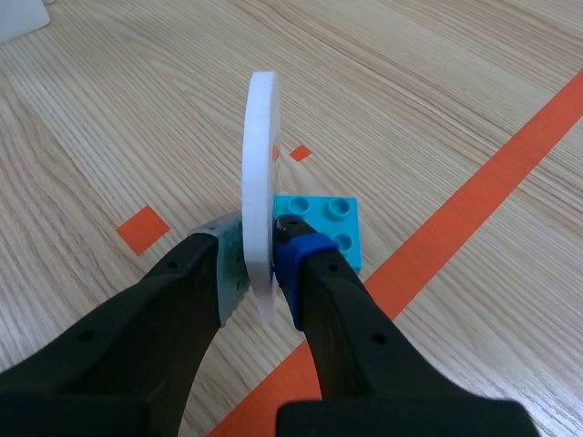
**i need the depth for the white disc seen at [260, 164]**
3.2 in

**i need the depth for the spot at pixel [456, 140]**
8.0 in

**i need the depth for the spot at pixel [531, 94]**
8.7 in

**i need the depth for the spot at pixel [161, 172]**
7.5 in

**i need the depth for the spot at pixel [359, 345]**
2.4 in

**i need the depth for the spot at pixel [209, 372]**
5.5 in

**what is distance of the spot at pixel [148, 214] to the camera**
7.0 in

**Tell me how far into the scene the spot at pixel [177, 166] sits, measured from the camera.**
7.6 in

